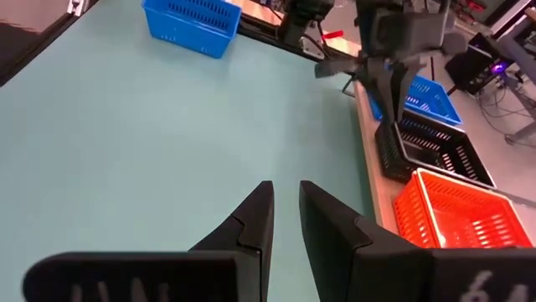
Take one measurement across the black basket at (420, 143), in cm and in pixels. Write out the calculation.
Actual size ≈ 15.8 cm
Opposite edges: (377, 144), (475, 151)
Size in pixels = √((475 − 377)² + (151 − 144)²) = 98 px
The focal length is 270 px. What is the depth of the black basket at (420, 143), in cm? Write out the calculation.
Depth = focal length × actual size ÷ size in pixels = 270 × 15.8 ÷ 98 = 43.5 cm
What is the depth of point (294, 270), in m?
0.316
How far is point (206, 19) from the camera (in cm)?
52.6
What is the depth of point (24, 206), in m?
0.259
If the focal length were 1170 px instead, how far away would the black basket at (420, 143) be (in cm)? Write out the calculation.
Depth = focal length × actual size ÷ size in pixels = 1170 × 15.8 ÷ 98 = 188.6 cm
